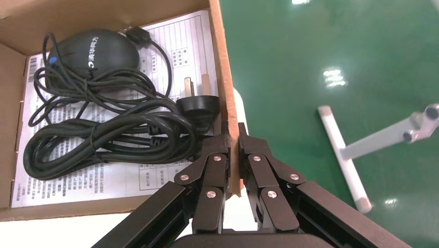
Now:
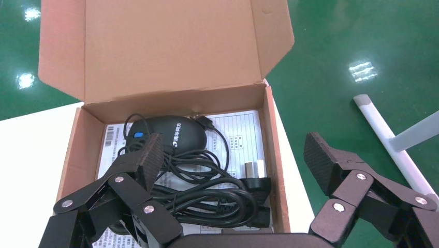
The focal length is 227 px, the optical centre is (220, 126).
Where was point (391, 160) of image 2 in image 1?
[339, 167]
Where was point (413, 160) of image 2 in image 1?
[356, 168]
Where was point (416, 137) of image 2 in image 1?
[360, 150]
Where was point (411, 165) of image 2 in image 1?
[353, 173]
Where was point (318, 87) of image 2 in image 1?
[289, 93]
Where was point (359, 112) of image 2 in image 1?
[320, 122]
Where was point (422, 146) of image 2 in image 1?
[365, 158]
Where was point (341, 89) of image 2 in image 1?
[309, 99]
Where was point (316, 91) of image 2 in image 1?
[287, 96]
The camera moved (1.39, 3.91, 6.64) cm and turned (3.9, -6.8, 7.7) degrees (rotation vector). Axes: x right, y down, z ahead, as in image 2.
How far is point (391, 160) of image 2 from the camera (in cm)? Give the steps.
Match in image 1: (339, 167)
Lens distortion: small
With the camera's turn undone = (339, 167) rotated by (-3.9, 6.8, -7.7) degrees = (384, 167)
Disparity in x = 384 - 391 = -7 px, too small to triangulate
Depth by eye ≈ 92.8 cm
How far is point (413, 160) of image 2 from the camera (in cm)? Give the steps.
Match in image 1: (356, 168)
Lens distortion: small
With the camera's turn undone = (356, 168) rotated by (-3.9, 6.8, -7.7) degrees = (404, 166)
Disparity in x = 404 - 413 = -9 px, too small to triangulate
Depth by eye ≈ 91.5 cm
